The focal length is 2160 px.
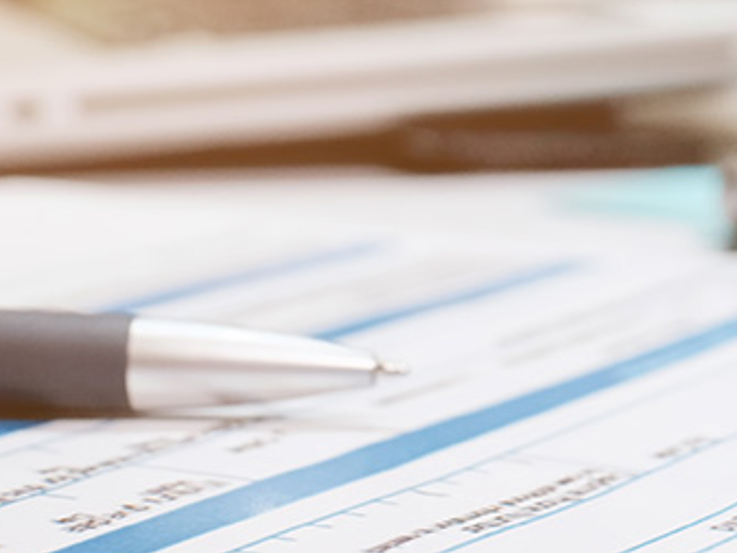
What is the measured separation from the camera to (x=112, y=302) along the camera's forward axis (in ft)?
1.61

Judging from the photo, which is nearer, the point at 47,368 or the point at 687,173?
the point at 47,368

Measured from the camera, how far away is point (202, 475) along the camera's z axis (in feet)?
1.07

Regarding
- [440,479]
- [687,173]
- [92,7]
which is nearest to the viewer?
[440,479]

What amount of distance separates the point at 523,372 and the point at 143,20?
1.44 feet

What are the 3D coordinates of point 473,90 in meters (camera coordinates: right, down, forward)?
(0.03, -0.06, 0.72)

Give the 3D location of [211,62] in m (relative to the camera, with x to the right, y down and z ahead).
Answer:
(-0.05, -0.07, 0.70)

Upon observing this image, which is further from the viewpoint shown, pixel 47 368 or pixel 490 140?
pixel 490 140

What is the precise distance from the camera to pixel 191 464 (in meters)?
0.33

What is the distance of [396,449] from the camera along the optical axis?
13.4 inches

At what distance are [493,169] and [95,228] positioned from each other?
7.3 inches

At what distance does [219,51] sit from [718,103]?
25cm

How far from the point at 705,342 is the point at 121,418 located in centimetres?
12

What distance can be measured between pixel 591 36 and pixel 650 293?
0.25 meters

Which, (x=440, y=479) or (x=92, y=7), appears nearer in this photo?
(x=440, y=479)

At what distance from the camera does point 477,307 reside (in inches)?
18.4

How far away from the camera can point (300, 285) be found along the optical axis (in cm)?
50

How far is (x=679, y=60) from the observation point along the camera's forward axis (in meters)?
0.73

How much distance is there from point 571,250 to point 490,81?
0.60 ft

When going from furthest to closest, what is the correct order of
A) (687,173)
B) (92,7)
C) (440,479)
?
1. (92,7)
2. (687,173)
3. (440,479)

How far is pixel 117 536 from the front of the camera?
0.29 metres

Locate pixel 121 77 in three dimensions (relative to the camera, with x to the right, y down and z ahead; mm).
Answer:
(-78, -64, 703)

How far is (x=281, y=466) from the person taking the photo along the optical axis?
1.09 ft
